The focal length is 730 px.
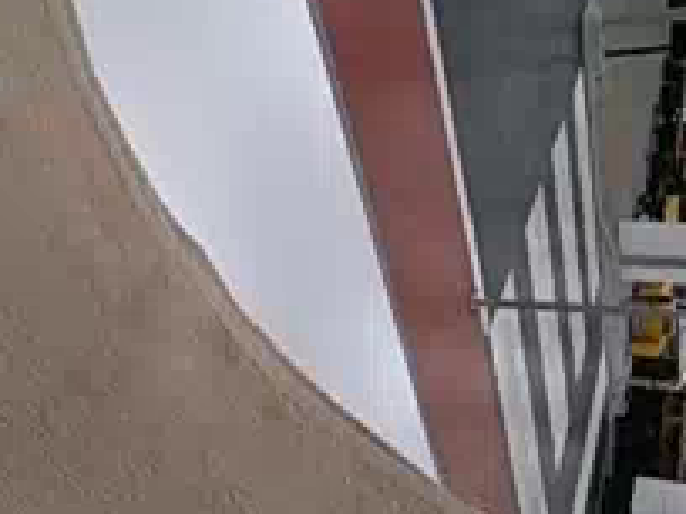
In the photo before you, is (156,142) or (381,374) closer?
(156,142)

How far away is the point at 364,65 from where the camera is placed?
240.9 cm

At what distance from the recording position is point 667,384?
27.485 feet

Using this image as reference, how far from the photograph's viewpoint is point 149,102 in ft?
0.955

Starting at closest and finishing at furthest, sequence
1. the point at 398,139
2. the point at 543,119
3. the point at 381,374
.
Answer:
1. the point at 381,374
2. the point at 398,139
3. the point at 543,119

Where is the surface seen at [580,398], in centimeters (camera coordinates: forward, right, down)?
(639.1, 199.1, 120.2)

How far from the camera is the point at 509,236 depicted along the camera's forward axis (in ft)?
13.773

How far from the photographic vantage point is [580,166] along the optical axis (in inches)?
241.19

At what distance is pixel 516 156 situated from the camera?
14.187 feet

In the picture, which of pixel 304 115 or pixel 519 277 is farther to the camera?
pixel 519 277

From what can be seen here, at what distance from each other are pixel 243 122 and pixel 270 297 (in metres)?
0.090

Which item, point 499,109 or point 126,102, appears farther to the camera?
point 499,109

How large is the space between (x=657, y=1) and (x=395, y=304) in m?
7.998

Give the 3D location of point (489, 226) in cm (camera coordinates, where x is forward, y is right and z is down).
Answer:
(380.6, 73.3, -15.3)

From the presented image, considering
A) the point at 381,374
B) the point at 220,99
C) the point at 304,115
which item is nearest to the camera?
the point at 220,99

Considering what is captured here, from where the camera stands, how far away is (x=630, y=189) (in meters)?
8.955

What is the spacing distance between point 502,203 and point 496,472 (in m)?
1.459

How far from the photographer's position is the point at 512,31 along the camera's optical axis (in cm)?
421.5

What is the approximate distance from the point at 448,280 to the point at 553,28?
2.855 m

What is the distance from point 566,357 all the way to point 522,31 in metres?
2.638

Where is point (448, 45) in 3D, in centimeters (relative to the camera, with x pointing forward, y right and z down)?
(319.5, 44.6, -91.1)

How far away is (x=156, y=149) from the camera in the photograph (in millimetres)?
296

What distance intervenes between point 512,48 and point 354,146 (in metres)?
2.243
